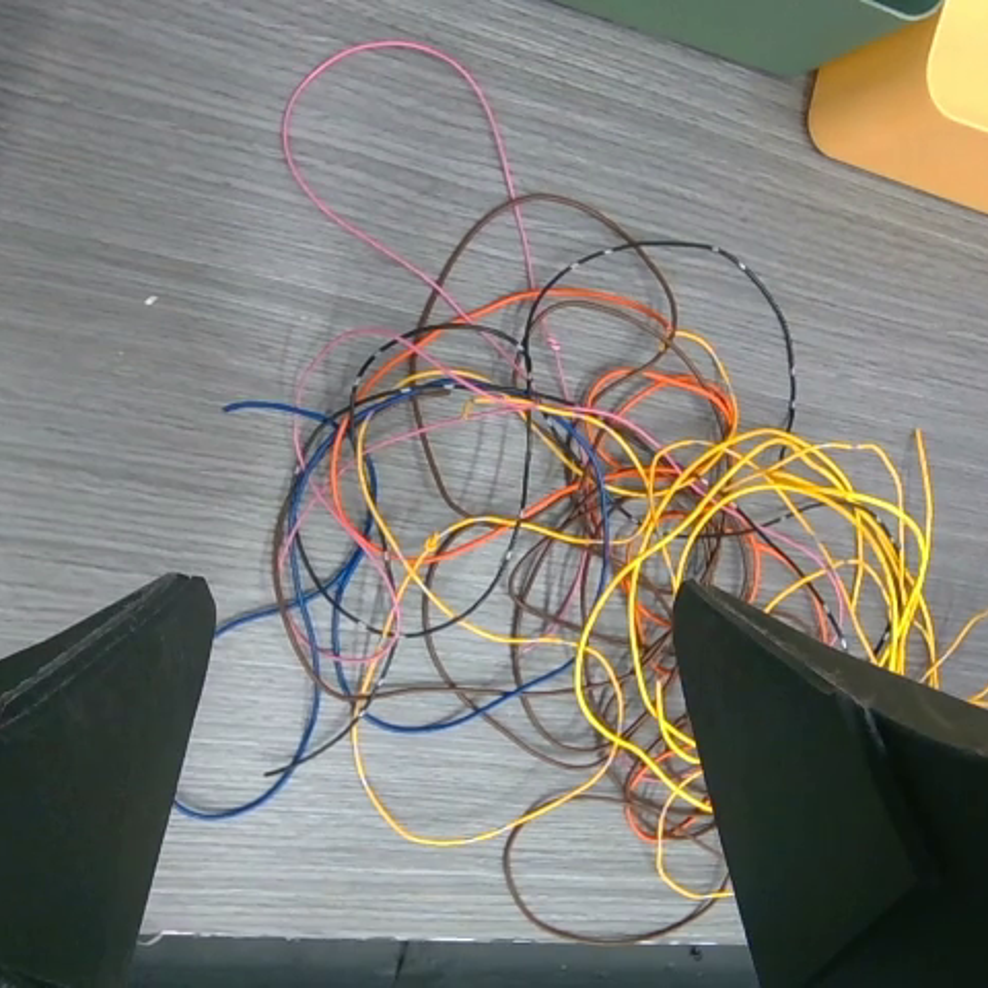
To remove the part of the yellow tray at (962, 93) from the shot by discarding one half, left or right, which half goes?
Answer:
right
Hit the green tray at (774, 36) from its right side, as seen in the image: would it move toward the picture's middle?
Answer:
yes
